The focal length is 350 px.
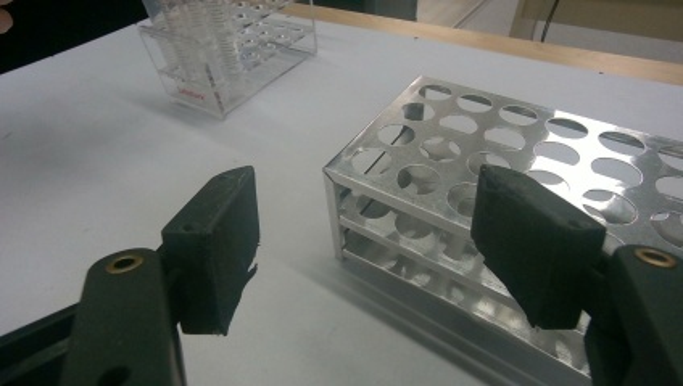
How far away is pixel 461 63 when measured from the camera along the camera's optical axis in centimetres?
37.5

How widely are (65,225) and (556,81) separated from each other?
43.6 cm

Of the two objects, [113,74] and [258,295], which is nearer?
[258,295]

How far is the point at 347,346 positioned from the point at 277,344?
0.04 meters

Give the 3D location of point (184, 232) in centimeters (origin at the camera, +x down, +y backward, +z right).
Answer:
(0.8, -7.1, -3.2)

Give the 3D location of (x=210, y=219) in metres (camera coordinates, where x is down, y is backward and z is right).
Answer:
(0.006, -0.076, -0.028)

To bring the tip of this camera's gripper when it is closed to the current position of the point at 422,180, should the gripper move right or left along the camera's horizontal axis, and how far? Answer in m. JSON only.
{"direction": "right", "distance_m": 0.027}

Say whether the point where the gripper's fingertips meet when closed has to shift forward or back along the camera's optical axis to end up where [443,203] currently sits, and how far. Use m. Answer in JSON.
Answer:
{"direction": "forward", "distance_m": 0.030}

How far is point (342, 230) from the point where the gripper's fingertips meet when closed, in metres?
0.08

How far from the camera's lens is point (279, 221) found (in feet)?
0.77

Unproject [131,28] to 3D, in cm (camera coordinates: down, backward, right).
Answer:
(-24.2, -50.5, -30.4)

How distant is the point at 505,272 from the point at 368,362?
0.352 feet

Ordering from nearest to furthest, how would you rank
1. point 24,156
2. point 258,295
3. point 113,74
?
point 258,295, point 24,156, point 113,74

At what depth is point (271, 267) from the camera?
210mm

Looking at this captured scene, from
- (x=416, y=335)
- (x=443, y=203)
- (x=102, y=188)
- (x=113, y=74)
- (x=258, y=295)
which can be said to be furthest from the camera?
(x=113, y=74)

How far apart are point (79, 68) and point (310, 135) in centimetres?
33.1

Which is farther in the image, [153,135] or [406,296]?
[153,135]

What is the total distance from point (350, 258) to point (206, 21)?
226 millimetres

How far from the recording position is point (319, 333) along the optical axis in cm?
18.1

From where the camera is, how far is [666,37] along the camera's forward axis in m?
1.15

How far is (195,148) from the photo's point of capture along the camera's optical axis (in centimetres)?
29.7

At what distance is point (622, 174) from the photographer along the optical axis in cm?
15.0

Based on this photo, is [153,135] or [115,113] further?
[115,113]

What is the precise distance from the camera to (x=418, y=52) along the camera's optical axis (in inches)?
15.71

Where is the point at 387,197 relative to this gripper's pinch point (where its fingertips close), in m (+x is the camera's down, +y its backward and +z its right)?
(-0.007, -0.037, 0.011)

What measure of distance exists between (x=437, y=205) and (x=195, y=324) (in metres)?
0.10

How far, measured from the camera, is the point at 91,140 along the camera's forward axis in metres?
0.31
